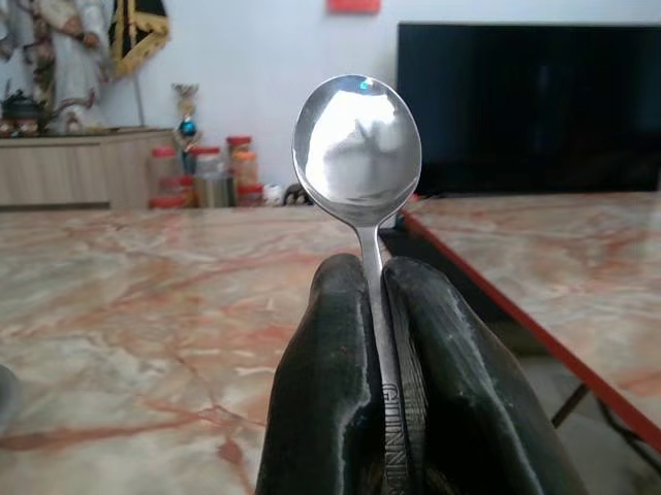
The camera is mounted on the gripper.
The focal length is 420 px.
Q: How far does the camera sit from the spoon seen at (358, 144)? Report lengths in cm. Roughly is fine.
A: 12
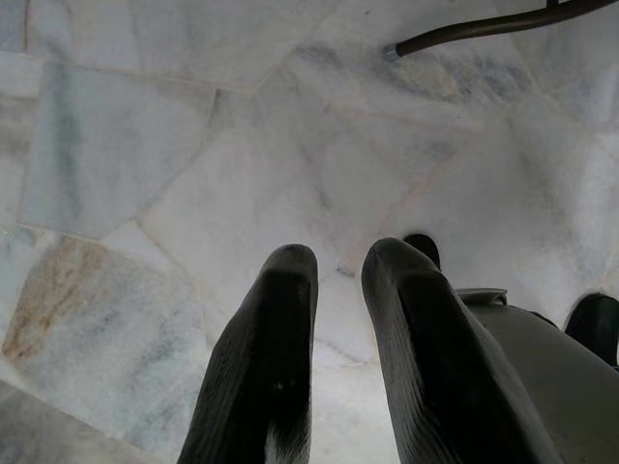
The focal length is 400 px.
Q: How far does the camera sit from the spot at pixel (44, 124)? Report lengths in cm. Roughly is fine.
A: 75
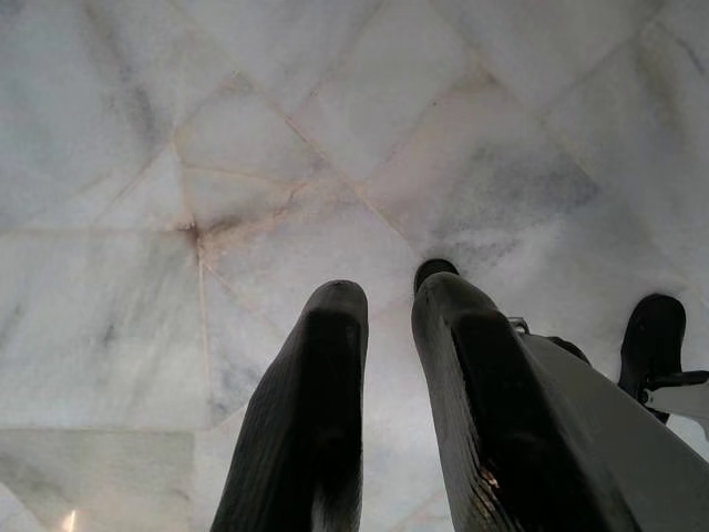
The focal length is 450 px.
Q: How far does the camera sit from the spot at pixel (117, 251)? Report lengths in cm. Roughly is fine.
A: 69
